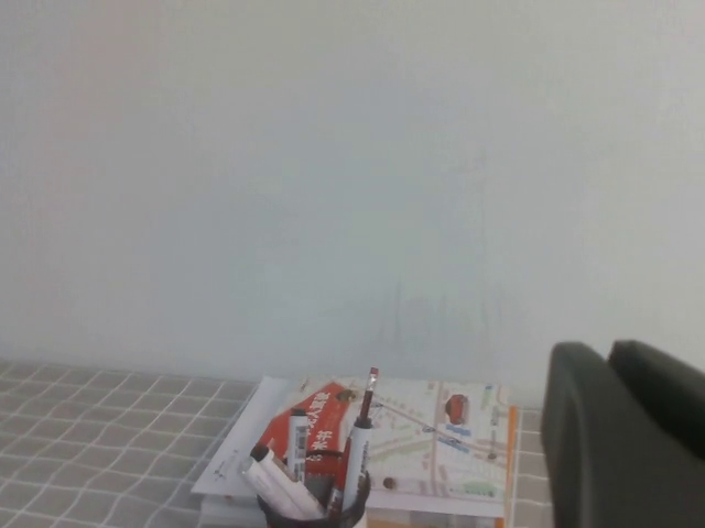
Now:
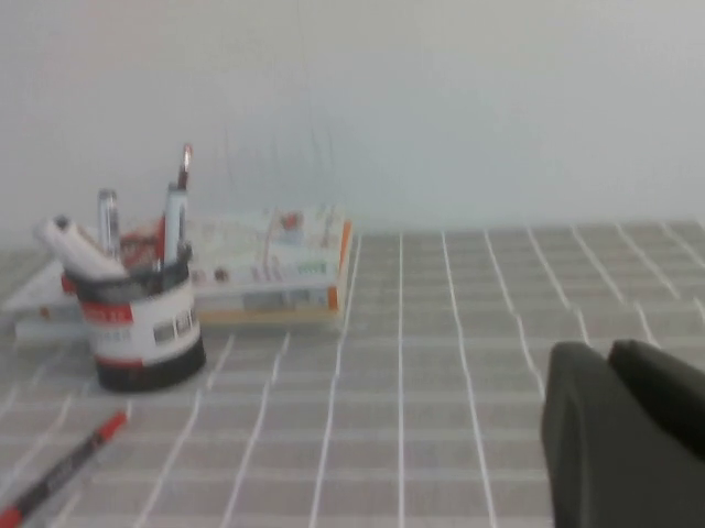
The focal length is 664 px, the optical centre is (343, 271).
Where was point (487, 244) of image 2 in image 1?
hidden
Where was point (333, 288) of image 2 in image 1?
[500, 519]
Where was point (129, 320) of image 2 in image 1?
out of view
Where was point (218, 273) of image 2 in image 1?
[387, 481]
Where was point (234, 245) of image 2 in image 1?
[401, 439]
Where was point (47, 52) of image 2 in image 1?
[244, 221]
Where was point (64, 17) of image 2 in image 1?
[261, 193]
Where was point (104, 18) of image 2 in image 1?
[296, 197]
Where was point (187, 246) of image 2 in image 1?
[367, 476]
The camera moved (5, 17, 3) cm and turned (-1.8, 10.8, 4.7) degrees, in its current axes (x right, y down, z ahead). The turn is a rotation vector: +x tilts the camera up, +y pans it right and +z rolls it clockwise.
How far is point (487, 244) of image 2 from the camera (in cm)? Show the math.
In image 1: hidden, so can't triangulate
Depth: about 72.6 cm
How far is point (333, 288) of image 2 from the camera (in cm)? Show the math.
In image 1: (500, 519)
Lens distortion: small
With the camera's turn undone = (500, 519) rotated by (1.8, -10.8, -4.7) degrees = (389, 481)
Disparity in y = 481 - 288 = 193 px
Pixels from centre = 481 - 271 = 210 px
Depth = (focal length * move down - pixels from centre * move ahead) / disparity = (664 * 17 - 210 * 3) / 193 = (11288 - 630) / 193 = 10658 / 193 = 55.2 cm
